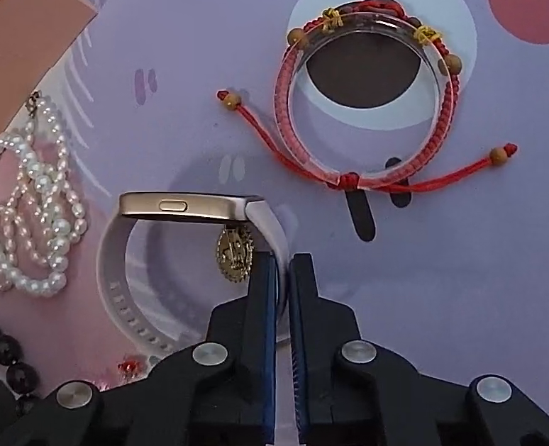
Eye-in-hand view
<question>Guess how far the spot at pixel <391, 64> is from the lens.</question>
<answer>Maybe 5.4in.</answer>
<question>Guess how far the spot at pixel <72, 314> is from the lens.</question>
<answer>Maybe 6.8in.</answer>
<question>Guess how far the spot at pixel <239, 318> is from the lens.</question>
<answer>Maybe 3.8in.</answer>
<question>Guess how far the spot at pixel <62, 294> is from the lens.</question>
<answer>Maybe 6.8in.</answer>
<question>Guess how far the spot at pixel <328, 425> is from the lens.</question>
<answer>Maybe 2.7in.</answer>
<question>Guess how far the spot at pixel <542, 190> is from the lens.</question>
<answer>Maybe 4.8in.</answer>
